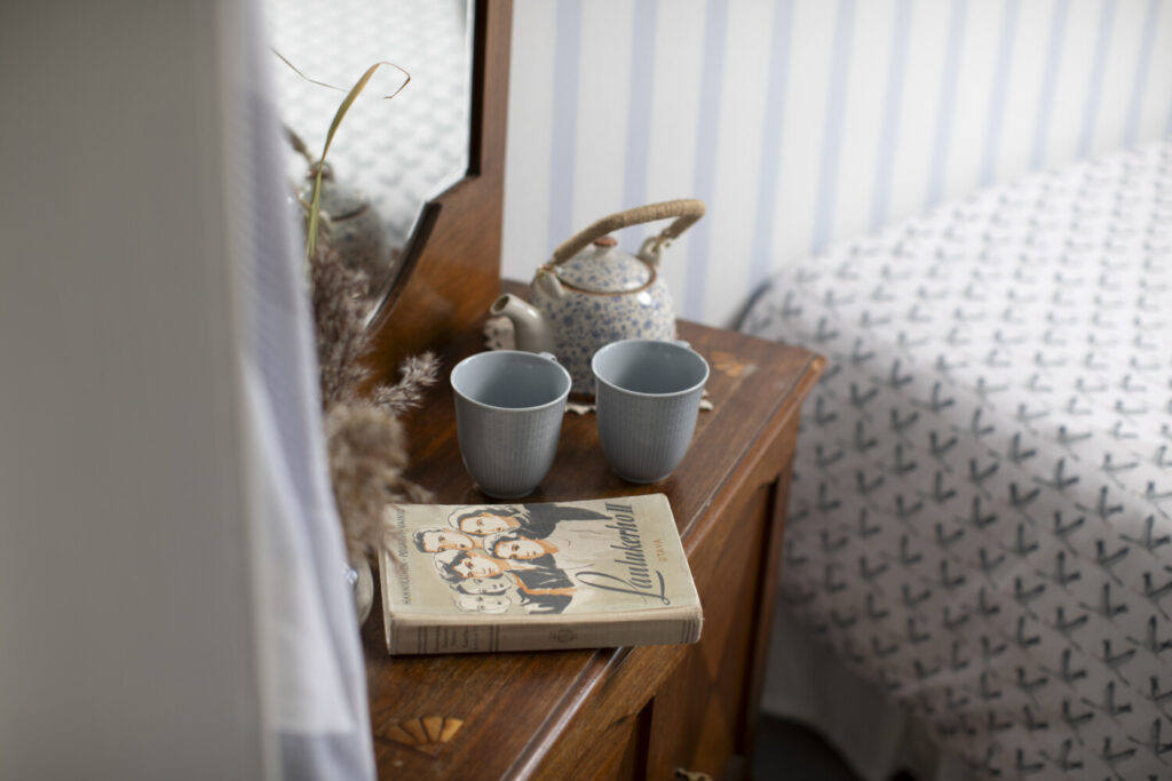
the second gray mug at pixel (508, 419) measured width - 2.8 inches
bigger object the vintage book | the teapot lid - the vintage book
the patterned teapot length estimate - 7.3 inches
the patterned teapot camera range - 47.3 inches
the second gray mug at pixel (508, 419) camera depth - 40.3 inches
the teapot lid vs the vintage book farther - the teapot lid
